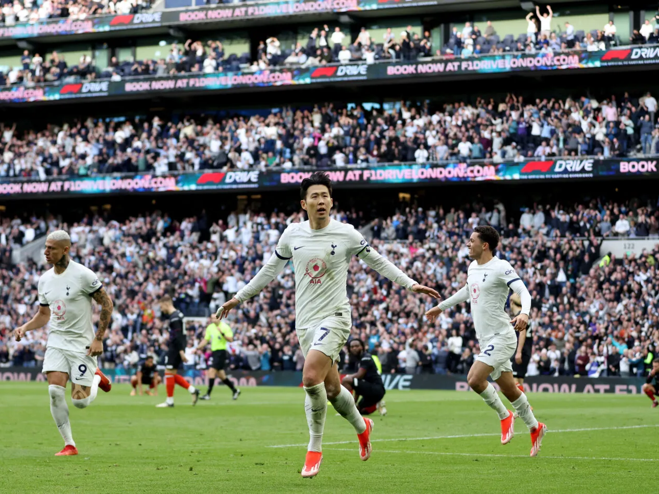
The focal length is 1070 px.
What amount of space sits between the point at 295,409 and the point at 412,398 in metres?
6.41

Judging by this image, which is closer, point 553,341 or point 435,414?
point 435,414

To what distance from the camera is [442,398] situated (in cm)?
2783

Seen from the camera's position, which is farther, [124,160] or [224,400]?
[124,160]

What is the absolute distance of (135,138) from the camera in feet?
163

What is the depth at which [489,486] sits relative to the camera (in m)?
9.32

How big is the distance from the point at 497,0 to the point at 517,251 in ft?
38.2

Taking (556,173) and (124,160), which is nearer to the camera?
(556,173)

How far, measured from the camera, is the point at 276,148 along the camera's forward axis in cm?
4544

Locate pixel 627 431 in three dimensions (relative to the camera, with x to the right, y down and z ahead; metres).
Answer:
(4.52, 2.80, 16.28)

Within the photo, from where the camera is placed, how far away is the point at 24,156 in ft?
167

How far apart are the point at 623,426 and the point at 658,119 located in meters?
24.9

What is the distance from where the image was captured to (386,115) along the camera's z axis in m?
45.4

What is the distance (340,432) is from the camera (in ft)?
52.9

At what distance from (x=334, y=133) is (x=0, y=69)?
2001 centimetres

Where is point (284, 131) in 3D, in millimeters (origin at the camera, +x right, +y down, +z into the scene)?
(-1910, -4970, 45970)

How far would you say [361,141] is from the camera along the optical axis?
43.8 metres

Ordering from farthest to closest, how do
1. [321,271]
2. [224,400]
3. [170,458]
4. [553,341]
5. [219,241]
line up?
[219,241] > [553,341] > [224,400] > [170,458] > [321,271]

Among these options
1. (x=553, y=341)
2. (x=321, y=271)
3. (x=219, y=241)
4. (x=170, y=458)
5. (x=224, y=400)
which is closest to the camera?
(x=321, y=271)

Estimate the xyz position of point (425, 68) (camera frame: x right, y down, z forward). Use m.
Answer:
(3.85, -7.19, 43.19)

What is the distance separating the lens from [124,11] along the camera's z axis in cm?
5072

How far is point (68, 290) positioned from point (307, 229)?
12.1ft

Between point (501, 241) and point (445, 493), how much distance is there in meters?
31.8
